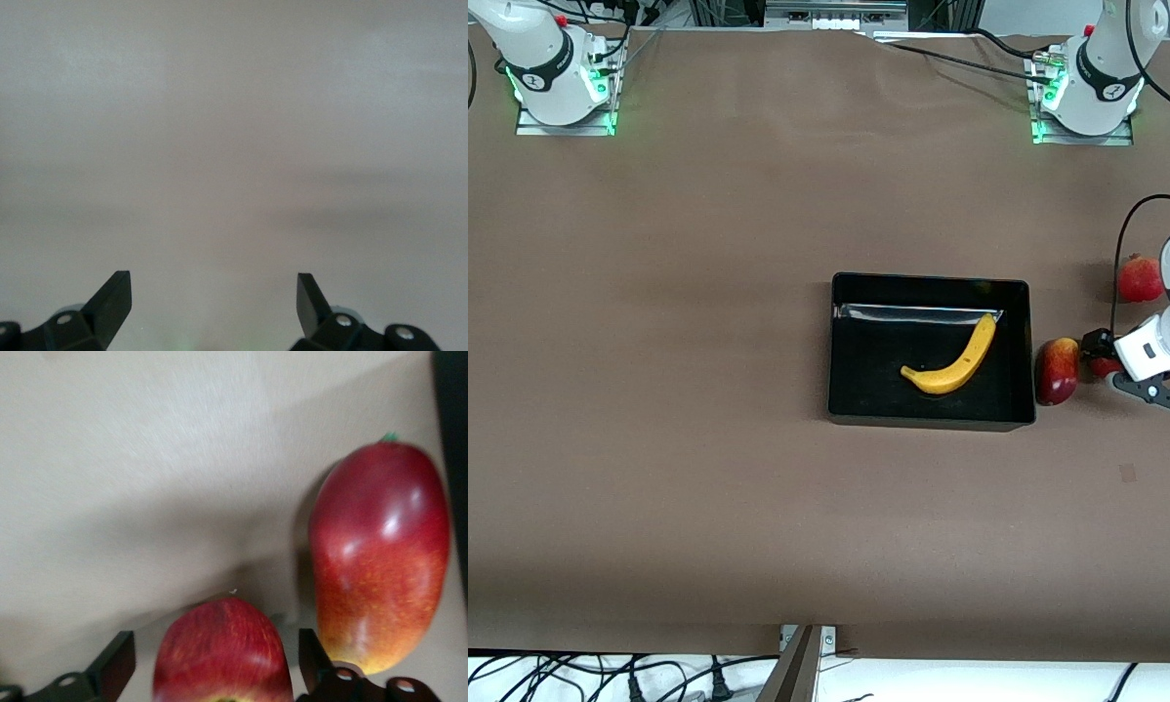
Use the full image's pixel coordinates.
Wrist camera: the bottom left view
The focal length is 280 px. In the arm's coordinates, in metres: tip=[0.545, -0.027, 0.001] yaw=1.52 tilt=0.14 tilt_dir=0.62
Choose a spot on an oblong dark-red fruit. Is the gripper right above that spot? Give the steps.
Oblong dark-red fruit: at (380, 556)
Where the gripper would land: (218, 625)
Gap right in the picture ≈ 0.070 m
Gap up in the picture ≈ 0.057 m
Picture right, in the arm's axes = (cos(yaw), sin(yaw)) = (cos(1.52), sin(1.52)) = (0.051, 0.999)
Picture up, in the arm's axes = (-sin(yaw), cos(yaw)) = (-0.999, 0.051)
Move = gap right × picture right + gap up × picture up = 0.070 × (0.051, 0.999) + 0.057 × (-0.999, 0.051) = (-0.053, 0.073) m
Goal = tip + move = (0.545, -0.027) + (-0.053, 0.073) = (0.492, 0.046) m
Distance to move = √((-0.053)² + 0.073²) = 0.090 m
Lined up (within 0.02 m)? 0.090 ≥ 0.02, so no
